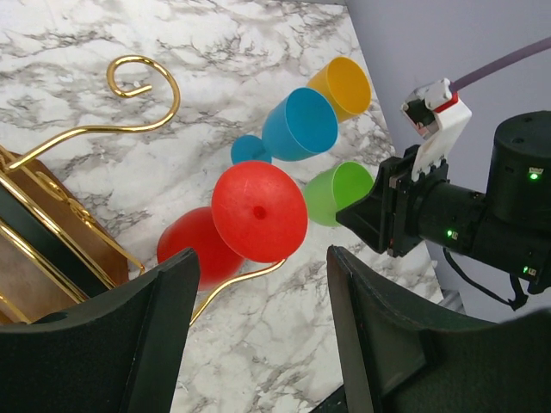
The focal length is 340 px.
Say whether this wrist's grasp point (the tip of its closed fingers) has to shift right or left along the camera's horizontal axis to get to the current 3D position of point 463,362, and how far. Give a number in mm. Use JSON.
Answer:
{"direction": "right", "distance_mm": 34}

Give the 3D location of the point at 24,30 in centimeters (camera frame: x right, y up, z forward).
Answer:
(-31.0, 22.1, 40.9)

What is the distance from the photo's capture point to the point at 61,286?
157 millimetres

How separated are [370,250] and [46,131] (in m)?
0.563

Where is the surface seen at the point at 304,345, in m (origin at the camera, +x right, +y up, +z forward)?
(0.042, -0.221, 0.553)

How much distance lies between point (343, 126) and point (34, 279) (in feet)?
1.861

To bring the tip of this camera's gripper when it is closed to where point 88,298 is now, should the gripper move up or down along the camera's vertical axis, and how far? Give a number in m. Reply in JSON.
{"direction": "down", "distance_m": 0.025}

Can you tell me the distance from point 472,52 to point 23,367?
0.770 metres

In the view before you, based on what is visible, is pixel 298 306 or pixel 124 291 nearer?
pixel 124 291

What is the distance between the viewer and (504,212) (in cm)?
23.8

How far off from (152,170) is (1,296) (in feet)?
0.718

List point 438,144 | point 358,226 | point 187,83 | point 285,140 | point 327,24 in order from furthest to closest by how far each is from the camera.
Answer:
point 327,24
point 187,83
point 285,140
point 358,226
point 438,144

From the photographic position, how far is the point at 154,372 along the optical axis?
0.093 metres

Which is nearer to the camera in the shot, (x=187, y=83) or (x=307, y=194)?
(x=307, y=194)

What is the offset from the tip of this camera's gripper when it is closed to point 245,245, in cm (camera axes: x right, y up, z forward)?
(-1.5, -0.4, 7.5)

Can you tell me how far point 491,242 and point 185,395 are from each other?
406mm

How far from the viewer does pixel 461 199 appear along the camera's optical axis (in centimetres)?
28.5

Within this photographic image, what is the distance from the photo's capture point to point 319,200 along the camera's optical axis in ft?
1.441

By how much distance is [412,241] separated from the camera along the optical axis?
1.082 feet

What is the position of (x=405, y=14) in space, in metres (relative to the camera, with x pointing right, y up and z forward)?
(0.266, 0.414, 0.703)

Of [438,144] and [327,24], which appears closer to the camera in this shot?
[438,144]

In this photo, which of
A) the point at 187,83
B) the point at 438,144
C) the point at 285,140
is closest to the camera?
the point at 438,144

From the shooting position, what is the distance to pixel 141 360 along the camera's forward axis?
84mm

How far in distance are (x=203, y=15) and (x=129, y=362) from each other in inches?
23.47

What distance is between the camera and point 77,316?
0.074 meters

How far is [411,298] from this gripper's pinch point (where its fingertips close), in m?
0.075

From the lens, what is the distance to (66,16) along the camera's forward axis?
437mm
